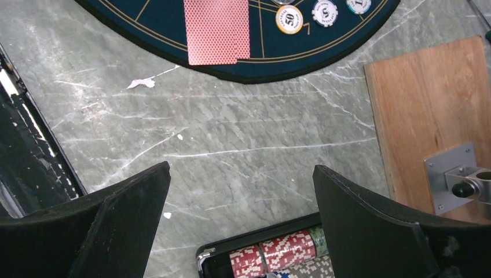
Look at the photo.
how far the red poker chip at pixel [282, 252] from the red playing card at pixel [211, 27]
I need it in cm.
30.9 centimetres.
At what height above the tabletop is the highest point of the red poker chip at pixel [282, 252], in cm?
4.8 centimetres.
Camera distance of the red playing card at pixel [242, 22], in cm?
33.6 centimetres.
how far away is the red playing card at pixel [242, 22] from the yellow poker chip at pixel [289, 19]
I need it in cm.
6.7 centimetres.
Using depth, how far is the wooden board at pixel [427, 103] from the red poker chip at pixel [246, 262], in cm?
36.7 centimetres.
